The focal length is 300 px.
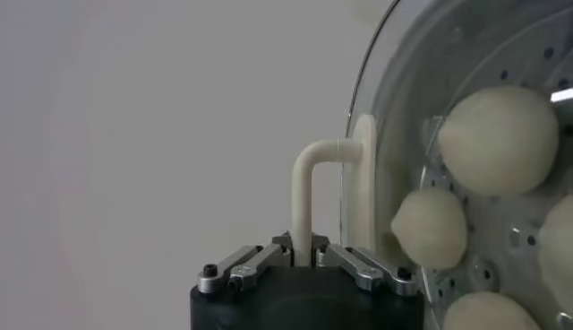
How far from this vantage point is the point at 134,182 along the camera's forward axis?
49.0 centimetres

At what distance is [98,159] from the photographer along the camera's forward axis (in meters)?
0.491

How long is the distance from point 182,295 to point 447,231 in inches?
15.95

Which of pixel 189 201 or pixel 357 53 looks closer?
pixel 189 201

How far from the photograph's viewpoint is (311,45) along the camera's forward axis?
53.6cm

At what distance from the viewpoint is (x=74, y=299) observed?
46.9cm

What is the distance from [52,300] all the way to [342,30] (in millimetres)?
673

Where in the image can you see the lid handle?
(309, 180)

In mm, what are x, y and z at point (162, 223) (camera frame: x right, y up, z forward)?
(-203, -88, 482)

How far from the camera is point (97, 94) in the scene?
507 millimetres

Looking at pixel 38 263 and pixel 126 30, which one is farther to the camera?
pixel 126 30

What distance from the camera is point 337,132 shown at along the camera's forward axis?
518 millimetres

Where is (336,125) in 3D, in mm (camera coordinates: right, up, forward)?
(87, 78, 519)

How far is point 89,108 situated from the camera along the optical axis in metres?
0.503

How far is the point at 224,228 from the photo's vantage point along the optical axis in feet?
1.590

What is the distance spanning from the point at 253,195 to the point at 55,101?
15.08 inches

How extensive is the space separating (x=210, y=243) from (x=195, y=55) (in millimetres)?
326
